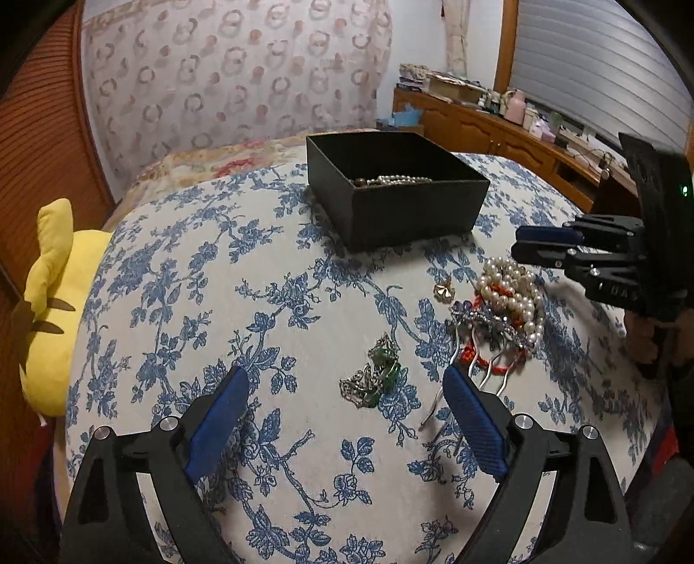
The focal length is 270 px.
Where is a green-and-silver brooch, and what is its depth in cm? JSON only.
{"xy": [374, 375], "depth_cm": 14.1}
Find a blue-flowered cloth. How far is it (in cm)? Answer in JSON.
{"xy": [182, 277], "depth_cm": 18.3}
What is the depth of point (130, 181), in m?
1.439
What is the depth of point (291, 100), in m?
1.595
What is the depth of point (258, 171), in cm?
29.6
